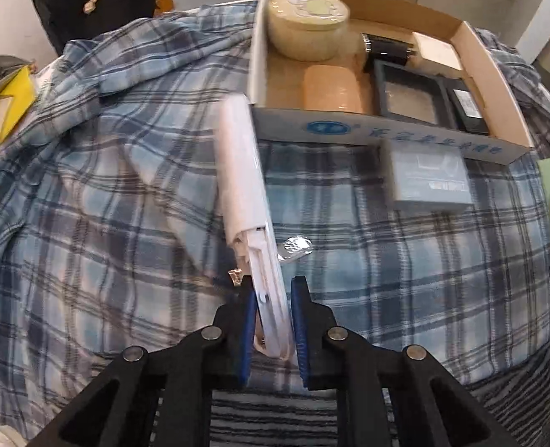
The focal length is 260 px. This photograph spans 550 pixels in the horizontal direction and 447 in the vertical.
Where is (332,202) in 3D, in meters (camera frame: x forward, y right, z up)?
(0.163, 0.037, 0.013)

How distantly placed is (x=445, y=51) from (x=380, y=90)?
122 mm

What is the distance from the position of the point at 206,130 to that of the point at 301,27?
0.113 m

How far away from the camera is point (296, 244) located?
15.7 cm

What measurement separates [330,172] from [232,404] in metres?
0.157

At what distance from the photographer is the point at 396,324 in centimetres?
14.1

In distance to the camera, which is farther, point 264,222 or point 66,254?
point 66,254

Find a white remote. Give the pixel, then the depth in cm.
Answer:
(242,169), 11.8 cm

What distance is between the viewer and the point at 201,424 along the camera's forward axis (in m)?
0.043

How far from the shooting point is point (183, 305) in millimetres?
149

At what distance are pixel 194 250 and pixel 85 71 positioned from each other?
24.7cm

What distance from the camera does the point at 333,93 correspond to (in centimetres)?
16.3

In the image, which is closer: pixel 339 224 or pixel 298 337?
pixel 298 337

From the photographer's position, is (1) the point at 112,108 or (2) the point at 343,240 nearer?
(2) the point at 343,240

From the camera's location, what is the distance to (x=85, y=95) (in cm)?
15.7

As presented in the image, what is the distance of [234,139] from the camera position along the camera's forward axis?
0.122 m

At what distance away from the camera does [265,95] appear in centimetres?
17.7

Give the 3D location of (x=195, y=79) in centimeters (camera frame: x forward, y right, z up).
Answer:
(20.1, -7.3, 13.0)
